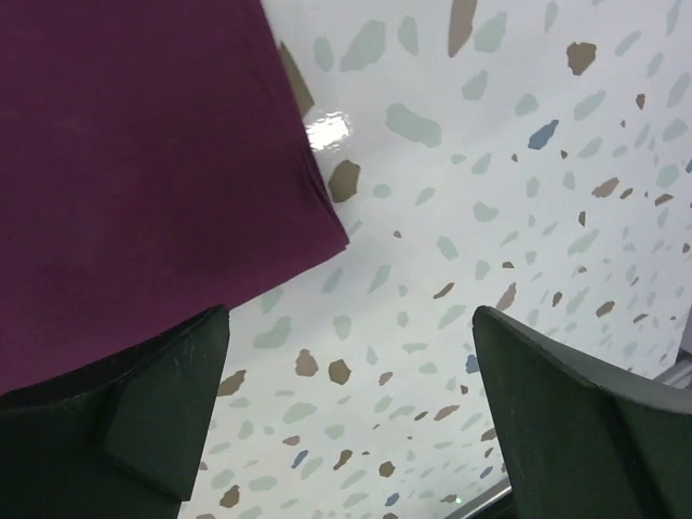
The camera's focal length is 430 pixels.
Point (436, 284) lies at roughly 23.8 centimeters from the camera.
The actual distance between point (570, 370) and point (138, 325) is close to 16.1 centimeters.
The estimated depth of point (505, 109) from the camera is 20.0 centimeters.
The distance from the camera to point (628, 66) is 21.8 centimeters.
